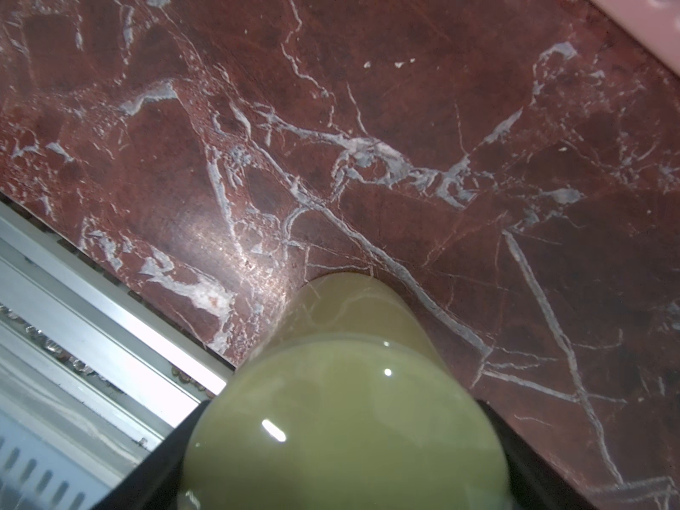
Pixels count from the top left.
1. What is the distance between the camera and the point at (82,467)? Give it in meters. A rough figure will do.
0.17 m
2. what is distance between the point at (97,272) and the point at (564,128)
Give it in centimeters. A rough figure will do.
25 cm
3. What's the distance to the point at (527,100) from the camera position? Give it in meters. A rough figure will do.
0.14 m
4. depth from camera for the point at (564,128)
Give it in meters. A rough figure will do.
0.14 m
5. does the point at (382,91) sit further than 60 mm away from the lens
yep
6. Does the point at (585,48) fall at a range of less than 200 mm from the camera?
yep
